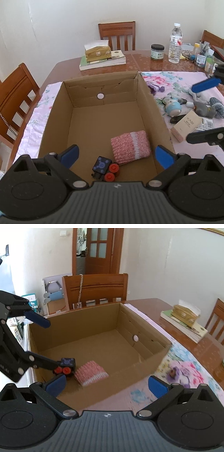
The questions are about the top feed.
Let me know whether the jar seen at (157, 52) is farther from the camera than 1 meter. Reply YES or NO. NO.
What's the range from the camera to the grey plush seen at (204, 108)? ~30.3 centimeters.
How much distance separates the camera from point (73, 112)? ~39.4 centimeters.
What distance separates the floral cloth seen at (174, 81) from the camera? ~47.0 centimeters.
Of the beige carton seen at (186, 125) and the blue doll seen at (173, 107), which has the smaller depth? The beige carton.
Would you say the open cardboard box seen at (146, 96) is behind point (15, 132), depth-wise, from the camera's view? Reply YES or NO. NO.
